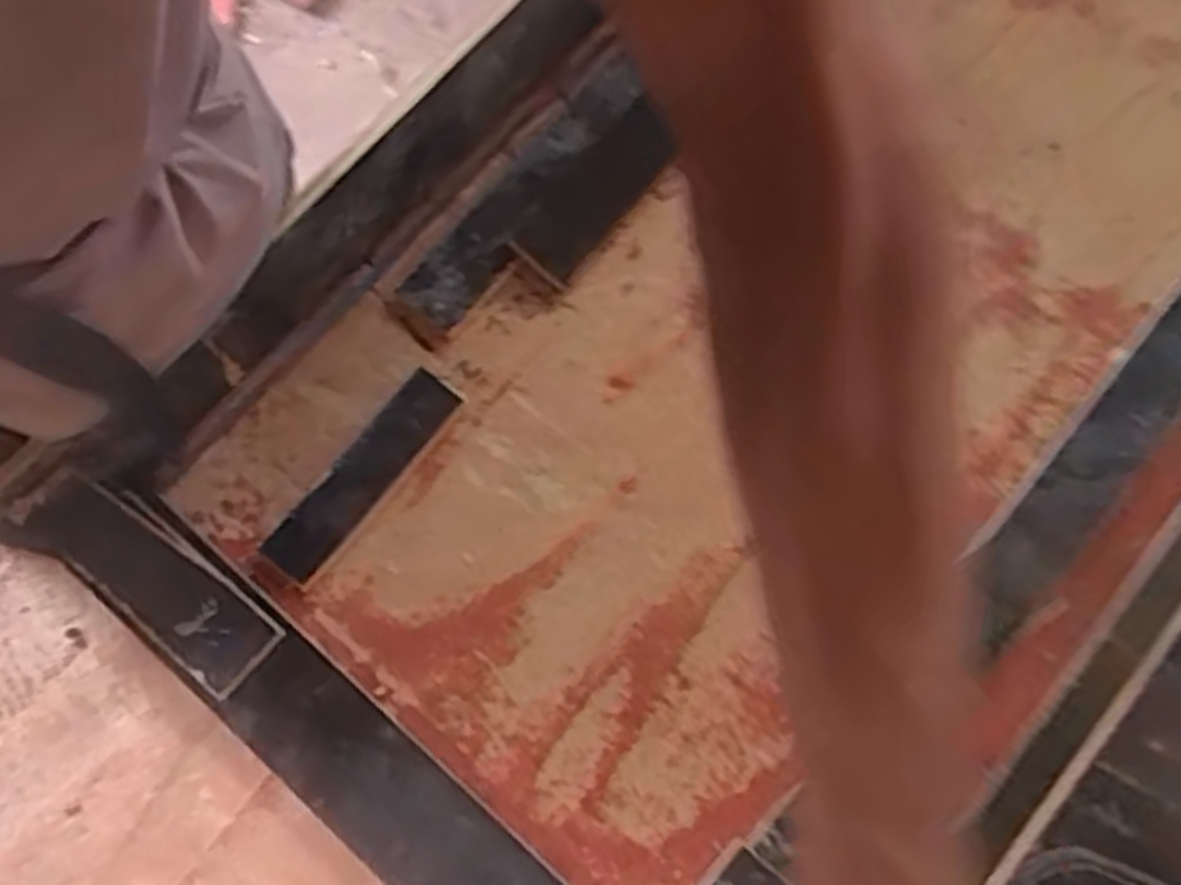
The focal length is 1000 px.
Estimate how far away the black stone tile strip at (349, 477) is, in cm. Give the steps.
Edges: (444, 382), (279, 569)
Physical size ≈ 19.3 cm
Size in the image = √((444 - 279)² + (569 - 382)²) = 249 px
Depth = focal length × physical size / size in the image = 1000 × 19.3 / 249 = 77.5 cm
